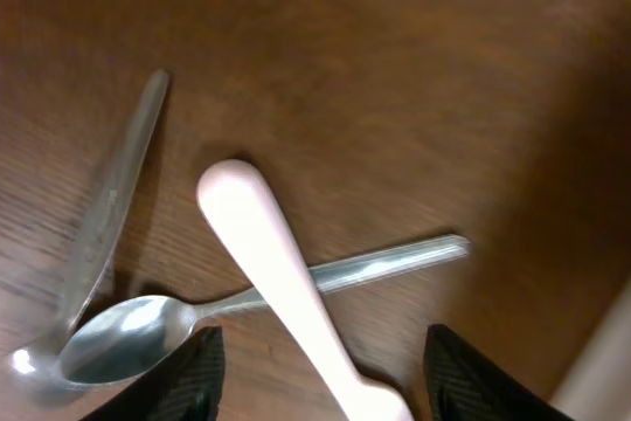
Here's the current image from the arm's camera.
**Question:** gripper pushed 3 centimeters where it points... still short of the spoon at (238, 206)?
**Answer:** Yep.

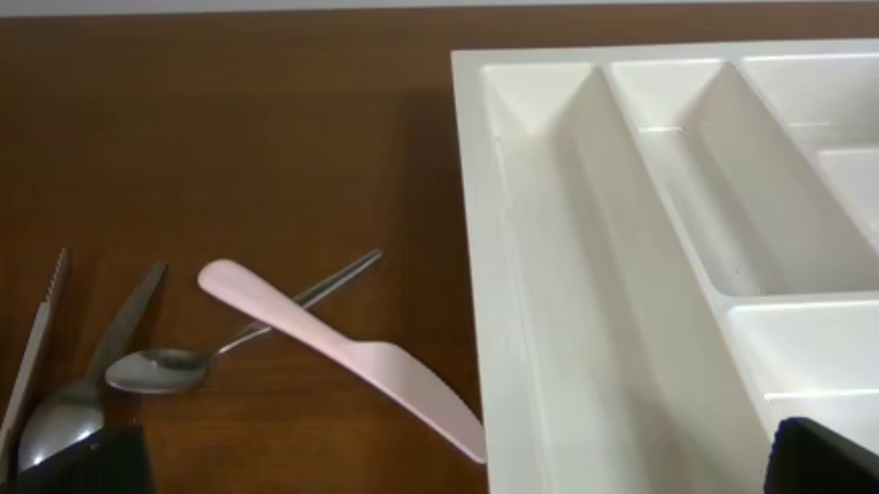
**Question:** gripper pushed 10 centimeters where it points... still short of the small spoon at (160, 372)?
**Answer:** Yep.

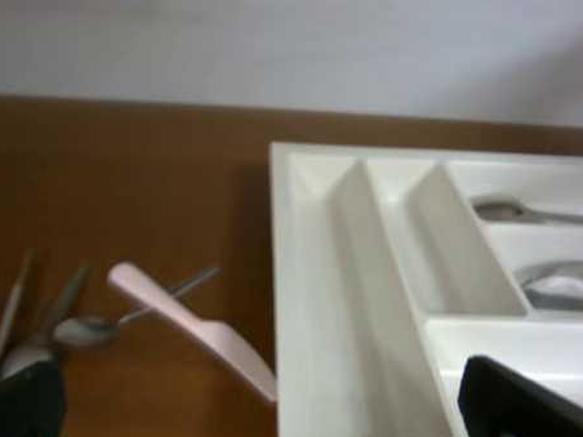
**Question:** gripper pushed 10 centimeters where it points... still short of the metal spoon at (581, 270)?
**Answer:** Yep.

